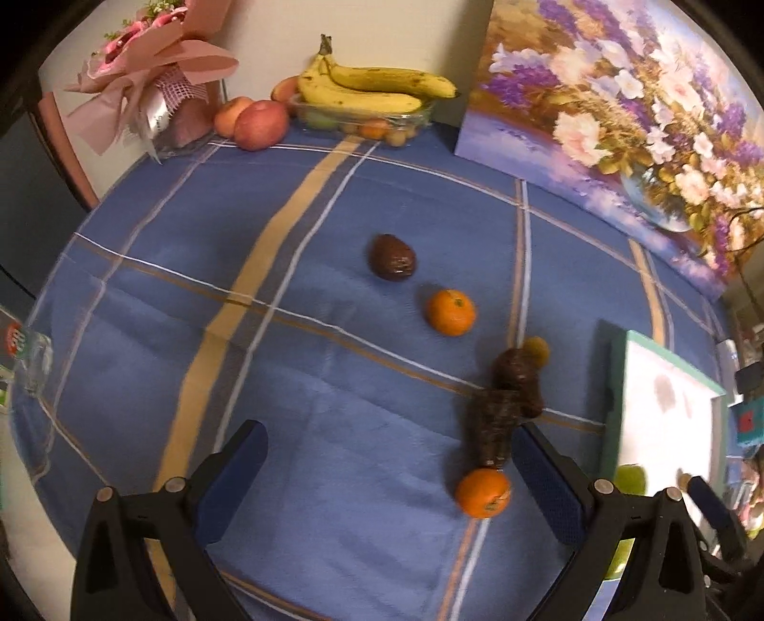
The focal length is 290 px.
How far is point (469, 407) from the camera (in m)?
0.203
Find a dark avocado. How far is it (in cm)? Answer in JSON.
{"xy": [392, 257], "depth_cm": 22.1}
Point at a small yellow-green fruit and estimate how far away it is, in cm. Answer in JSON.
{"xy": [537, 350], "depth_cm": 20.5}
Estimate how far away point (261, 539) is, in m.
0.152
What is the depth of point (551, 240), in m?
0.276
